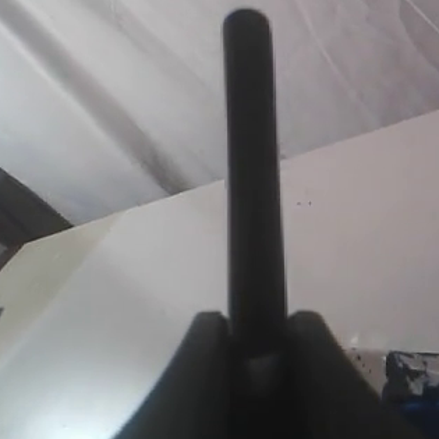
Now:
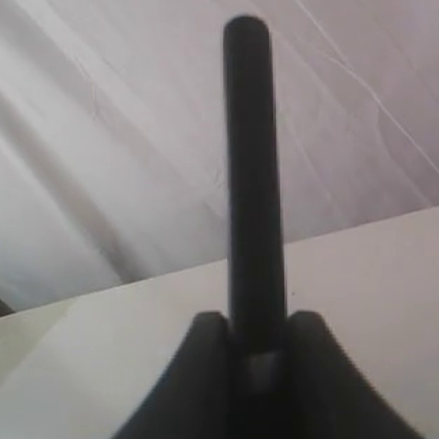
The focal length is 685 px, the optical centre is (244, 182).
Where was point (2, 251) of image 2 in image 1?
[54, 169]
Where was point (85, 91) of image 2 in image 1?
[103, 4]
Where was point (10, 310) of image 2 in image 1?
[68, 224]
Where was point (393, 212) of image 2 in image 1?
[422, 110]
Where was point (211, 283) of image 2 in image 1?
hidden
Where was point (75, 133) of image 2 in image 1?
[101, 48]
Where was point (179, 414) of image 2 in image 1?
on the gripper
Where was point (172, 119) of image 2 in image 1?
[190, 27]
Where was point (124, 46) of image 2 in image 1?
out of view
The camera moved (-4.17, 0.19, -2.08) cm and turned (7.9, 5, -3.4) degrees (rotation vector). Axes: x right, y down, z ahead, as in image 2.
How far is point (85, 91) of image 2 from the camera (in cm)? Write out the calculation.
In image 1: (103, 4)
Lens distortion: small
Without the rotation = (103, 4) rotated by (-7.9, -5, 3.4) degrees = (52, 90)
Disparity in x = 52 - 85 = -33 px
Pixels from centre = 52 - 244 = -192 px
Depth = (focal length * move right - pixels from centre * move ahead) / disparity = (685 * (-4.17) - (-192) * (-2.08)) / (-33) = (-2856.45 - 399.36) / (-33) = -3255.81 / (-33) = 98.7 cm
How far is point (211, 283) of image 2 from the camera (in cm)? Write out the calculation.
In image 1: hidden, so can't triangulate
Depth by eye: about 80.9 cm
